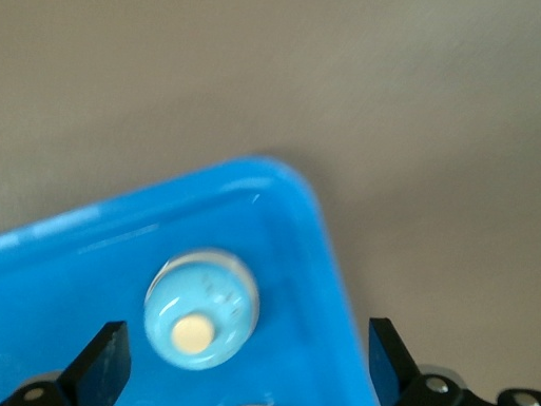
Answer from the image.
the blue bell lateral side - left
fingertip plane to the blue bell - 4.2 cm
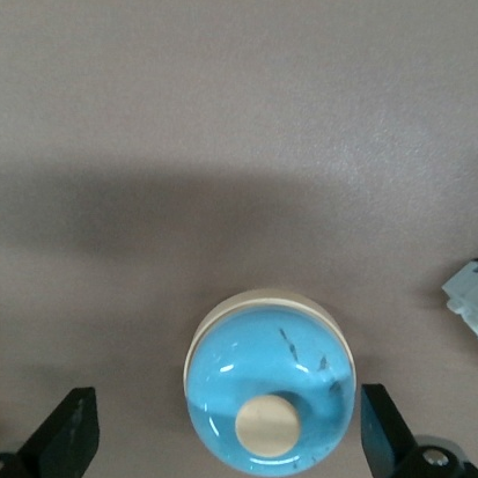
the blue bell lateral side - right
